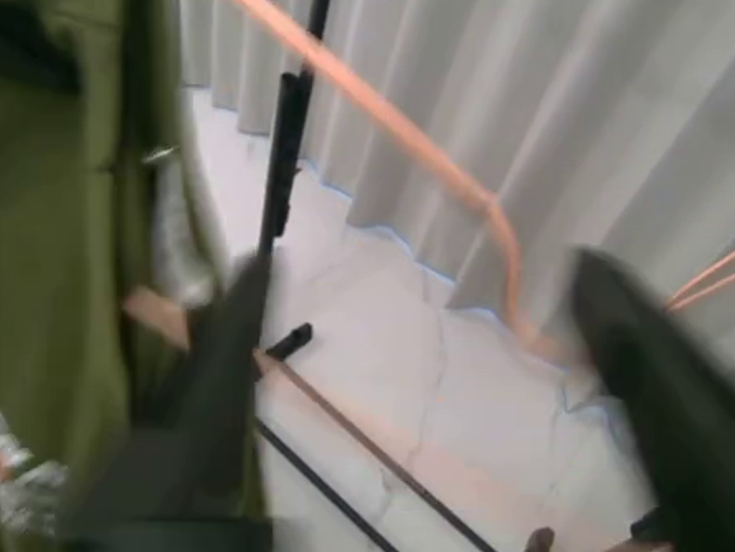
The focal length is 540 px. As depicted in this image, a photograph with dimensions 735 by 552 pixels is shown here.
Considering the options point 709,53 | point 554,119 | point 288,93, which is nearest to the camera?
point 288,93

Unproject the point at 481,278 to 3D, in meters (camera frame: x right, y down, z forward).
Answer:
(0.312, 0.006, 1.469)

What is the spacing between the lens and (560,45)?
3.608ft

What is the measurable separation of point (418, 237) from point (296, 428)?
697 mm

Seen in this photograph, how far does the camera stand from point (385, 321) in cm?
145.8

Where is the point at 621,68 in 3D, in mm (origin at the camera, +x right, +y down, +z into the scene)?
(504, -412, 1040)

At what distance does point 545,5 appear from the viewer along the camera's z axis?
1.08 meters

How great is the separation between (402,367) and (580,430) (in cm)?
49.5

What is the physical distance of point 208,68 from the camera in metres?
1.88

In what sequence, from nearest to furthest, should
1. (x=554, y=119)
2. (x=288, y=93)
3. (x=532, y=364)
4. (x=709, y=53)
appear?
(x=288, y=93), (x=709, y=53), (x=554, y=119), (x=532, y=364)

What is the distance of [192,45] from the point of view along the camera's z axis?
183.9 centimetres

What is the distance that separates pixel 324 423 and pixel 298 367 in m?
0.16

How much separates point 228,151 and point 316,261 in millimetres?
537

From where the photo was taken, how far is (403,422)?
1266 millimetres

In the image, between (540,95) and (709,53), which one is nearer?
(709,53)

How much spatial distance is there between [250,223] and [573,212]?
2.932 ft

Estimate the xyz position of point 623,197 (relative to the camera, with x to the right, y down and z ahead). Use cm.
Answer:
(55.7, -17.1, 114.7)

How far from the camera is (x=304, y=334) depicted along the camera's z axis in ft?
4.33

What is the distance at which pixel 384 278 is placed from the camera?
1564mm

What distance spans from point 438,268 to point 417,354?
0.32 metres

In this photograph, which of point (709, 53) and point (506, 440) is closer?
point (709, 53)

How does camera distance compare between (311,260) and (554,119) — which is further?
(311,260)

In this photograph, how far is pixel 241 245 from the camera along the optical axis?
150.5 centimetres
